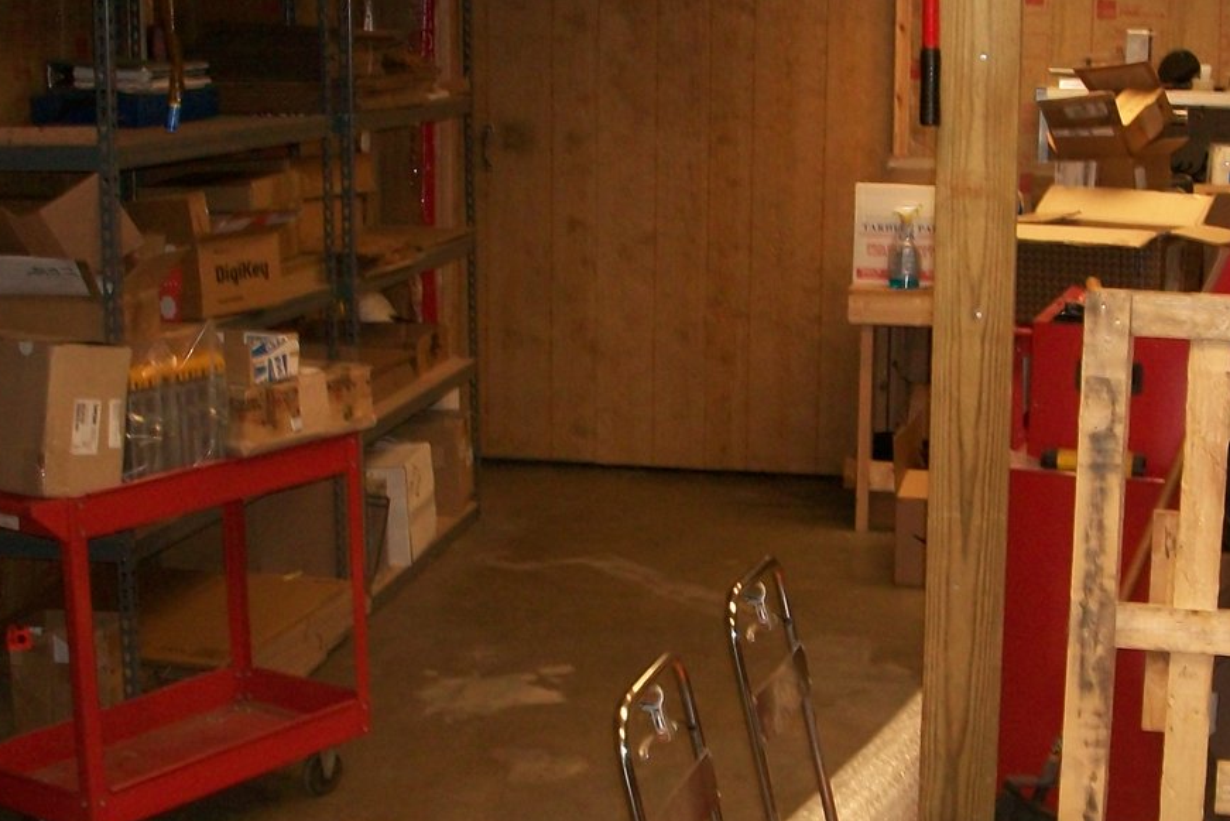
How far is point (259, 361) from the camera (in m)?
4.334
